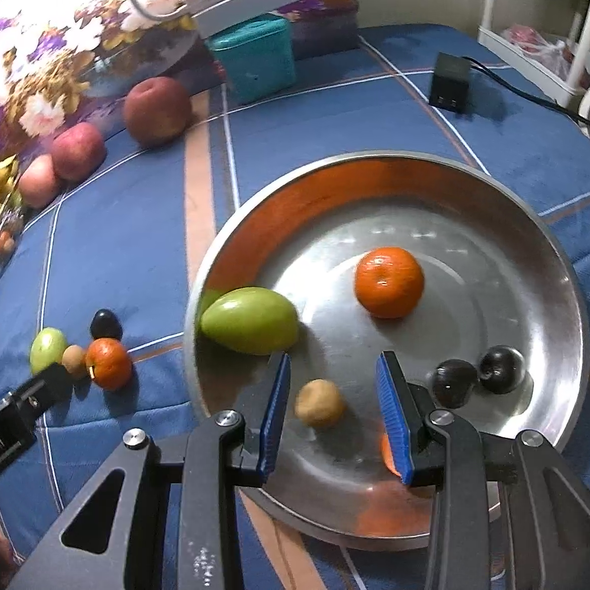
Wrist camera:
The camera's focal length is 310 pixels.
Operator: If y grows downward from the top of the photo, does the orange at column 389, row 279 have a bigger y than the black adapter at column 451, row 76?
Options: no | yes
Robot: yes
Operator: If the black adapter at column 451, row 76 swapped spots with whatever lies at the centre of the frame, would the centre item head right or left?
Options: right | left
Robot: right
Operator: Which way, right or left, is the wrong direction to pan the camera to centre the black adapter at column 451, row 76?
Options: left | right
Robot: left
